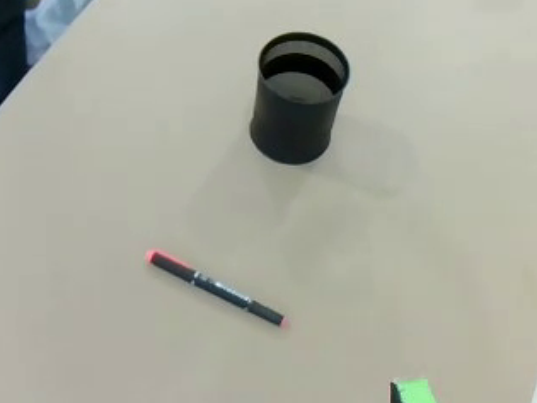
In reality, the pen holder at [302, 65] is 71 millimeters wide.
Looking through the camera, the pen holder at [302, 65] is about 566 millimeters away.
